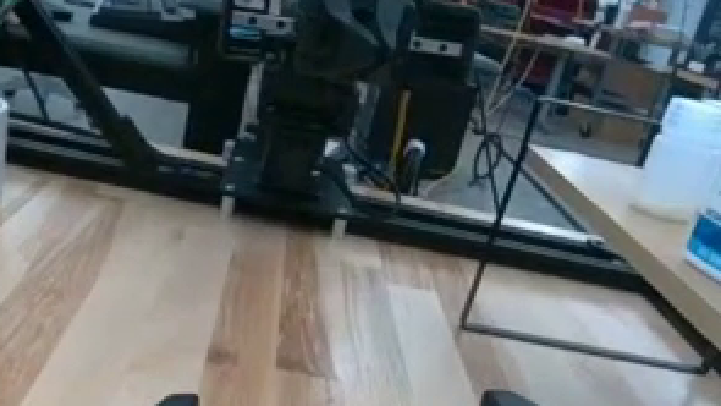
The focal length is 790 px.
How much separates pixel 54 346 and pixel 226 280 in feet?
0.540

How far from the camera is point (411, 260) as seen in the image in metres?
0.720

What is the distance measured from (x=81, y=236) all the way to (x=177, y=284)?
0.096 metres

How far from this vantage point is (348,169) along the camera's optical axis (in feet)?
2.724

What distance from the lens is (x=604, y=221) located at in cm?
44.5

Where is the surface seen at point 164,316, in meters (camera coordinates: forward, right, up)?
(0.500, -0.127, -0.073)

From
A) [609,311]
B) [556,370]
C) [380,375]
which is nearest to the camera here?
[380,375]

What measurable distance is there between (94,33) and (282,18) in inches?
35.11

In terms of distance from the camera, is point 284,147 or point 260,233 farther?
point 284,147

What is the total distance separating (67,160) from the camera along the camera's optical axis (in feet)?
2.460

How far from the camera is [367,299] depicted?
0.609 metres

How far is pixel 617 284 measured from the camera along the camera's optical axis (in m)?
0.801

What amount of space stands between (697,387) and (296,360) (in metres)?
0.318

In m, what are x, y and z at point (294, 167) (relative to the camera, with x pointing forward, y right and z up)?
(0.758, -0.064, 0.032)

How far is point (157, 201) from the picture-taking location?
0.700 m

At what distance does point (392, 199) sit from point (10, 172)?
0.372 metres

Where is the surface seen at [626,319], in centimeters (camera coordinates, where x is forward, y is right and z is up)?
(71.4, 22.8, -10.2)

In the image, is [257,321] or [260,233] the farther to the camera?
[260,233]

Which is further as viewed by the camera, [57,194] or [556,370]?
[57,194]

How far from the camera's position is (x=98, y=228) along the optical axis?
0.610 m

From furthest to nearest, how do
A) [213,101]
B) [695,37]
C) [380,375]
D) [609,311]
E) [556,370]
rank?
[695,37] > [213,101] > [609,311] > [556,370] > [380,375]

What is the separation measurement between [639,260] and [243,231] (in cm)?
36.4

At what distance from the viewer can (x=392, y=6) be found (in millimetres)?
580
